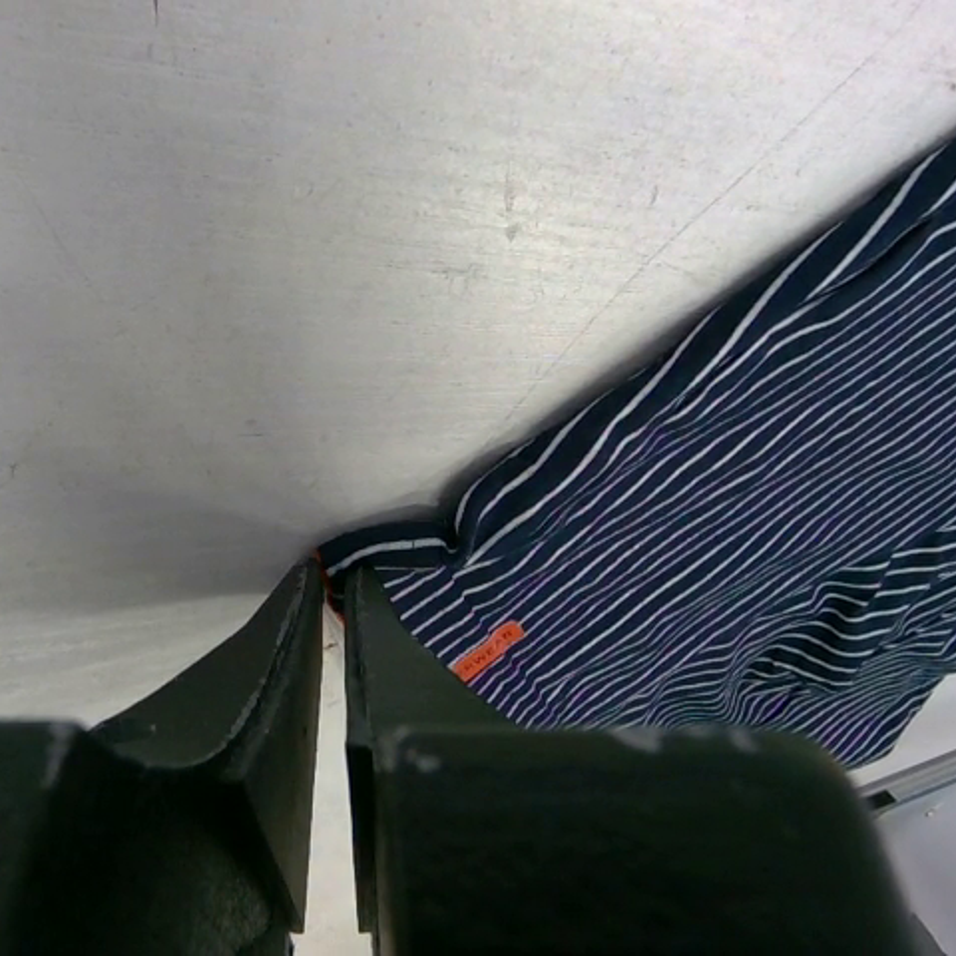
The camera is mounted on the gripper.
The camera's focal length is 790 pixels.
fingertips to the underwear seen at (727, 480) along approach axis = 3.4 centimetres
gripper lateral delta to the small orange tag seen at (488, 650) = 3.4 centimetres right
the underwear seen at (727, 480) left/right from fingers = 8.8 centimetres right
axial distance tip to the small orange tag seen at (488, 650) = 0.7 centimetres
